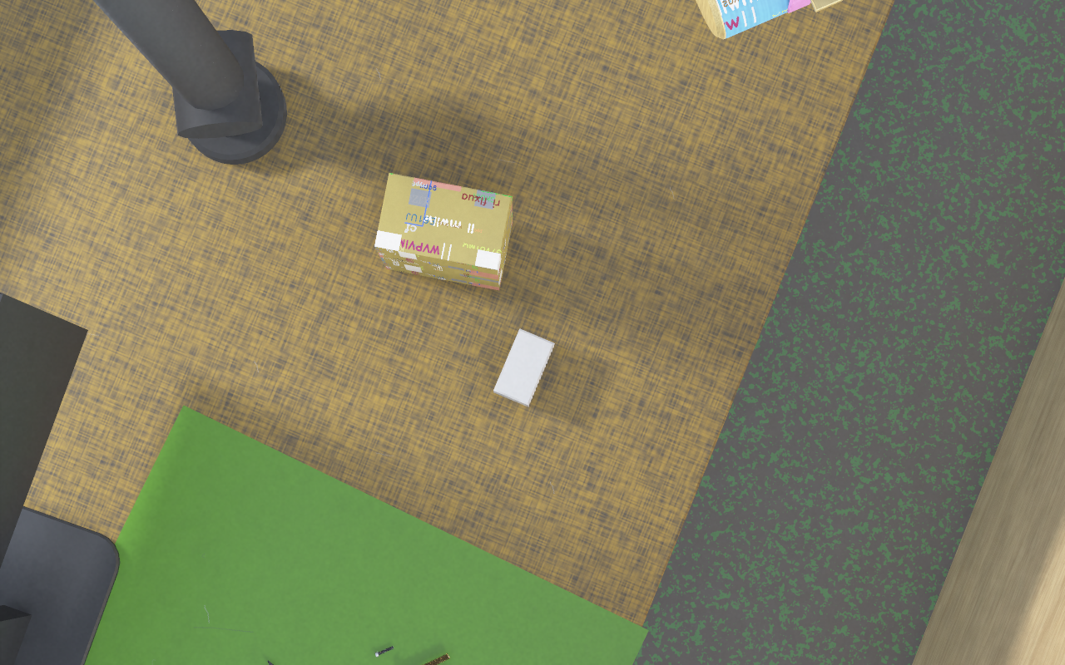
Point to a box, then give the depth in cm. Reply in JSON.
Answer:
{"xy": [444, 231], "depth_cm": 189.6}

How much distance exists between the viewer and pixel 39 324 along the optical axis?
5.930 ft

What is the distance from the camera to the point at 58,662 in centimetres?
203.4

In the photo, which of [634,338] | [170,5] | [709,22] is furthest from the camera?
[634,338]

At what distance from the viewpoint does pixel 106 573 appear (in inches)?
80.30

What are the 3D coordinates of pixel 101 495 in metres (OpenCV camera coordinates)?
(-0.364, 0.137, 2.055)

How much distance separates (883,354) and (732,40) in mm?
764

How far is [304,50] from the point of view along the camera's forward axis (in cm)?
208.5

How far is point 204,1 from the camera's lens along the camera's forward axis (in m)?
2.087

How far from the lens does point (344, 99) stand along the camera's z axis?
2082 millimetres

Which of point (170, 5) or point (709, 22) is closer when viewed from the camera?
point (170, 5)

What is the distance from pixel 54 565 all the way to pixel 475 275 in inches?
17.08

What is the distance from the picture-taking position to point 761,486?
9.024 ft

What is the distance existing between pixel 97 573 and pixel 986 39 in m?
1.280

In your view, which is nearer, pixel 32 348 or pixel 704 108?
pixel 32 348

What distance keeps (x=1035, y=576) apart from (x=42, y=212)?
97.7 cm

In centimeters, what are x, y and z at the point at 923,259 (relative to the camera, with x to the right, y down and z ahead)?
(44.6, -8.3, 277.1)

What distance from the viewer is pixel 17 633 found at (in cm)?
200.3
